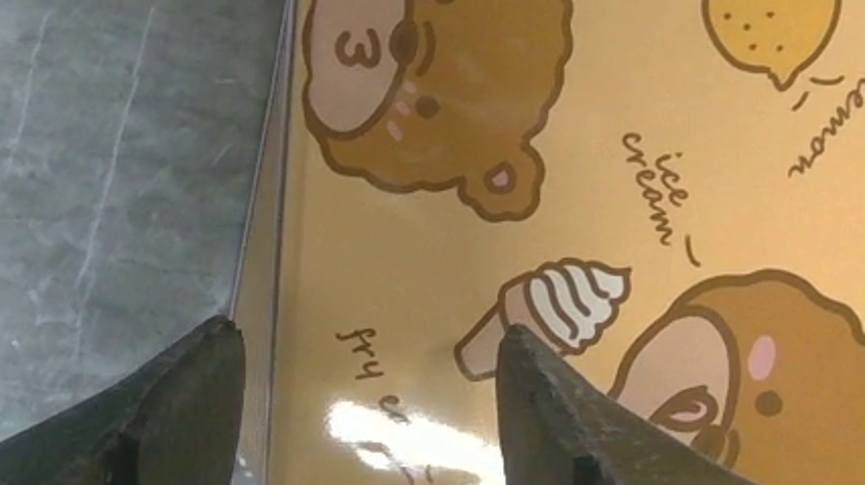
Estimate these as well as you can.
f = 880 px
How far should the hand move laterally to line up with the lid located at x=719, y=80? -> Right: 65 mm.
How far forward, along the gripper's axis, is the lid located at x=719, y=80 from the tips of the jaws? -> 46 mm.
